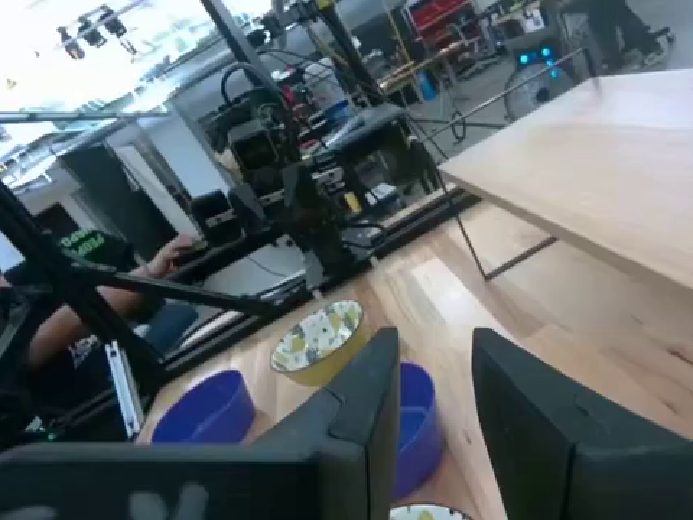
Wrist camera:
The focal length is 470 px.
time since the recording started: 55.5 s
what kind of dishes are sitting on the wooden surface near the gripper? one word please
bowls
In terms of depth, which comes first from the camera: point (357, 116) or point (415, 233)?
point (415, 233)
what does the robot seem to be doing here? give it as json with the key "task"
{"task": "picking up or arranging bowls"}
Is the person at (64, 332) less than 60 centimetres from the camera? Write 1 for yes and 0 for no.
0
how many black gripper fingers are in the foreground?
there are two black gripper fingers.
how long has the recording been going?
it's been going for 55.5 s.
